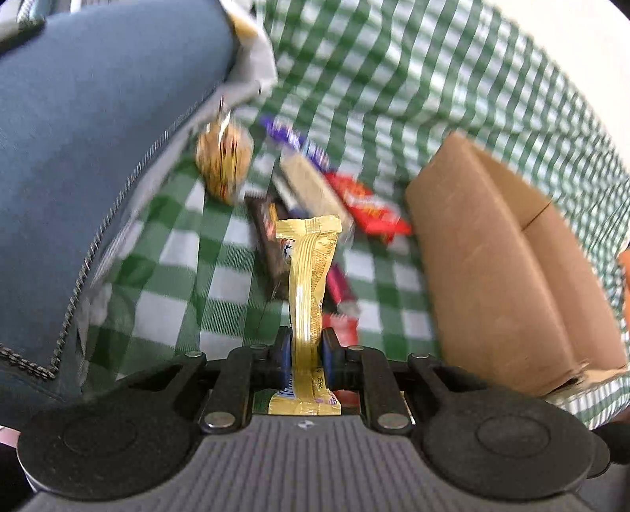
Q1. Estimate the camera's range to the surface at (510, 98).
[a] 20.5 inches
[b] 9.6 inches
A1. a

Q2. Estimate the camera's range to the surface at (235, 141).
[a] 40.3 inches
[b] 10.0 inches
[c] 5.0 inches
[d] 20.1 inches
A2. b

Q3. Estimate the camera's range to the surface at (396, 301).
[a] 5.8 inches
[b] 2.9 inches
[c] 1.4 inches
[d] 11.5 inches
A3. d

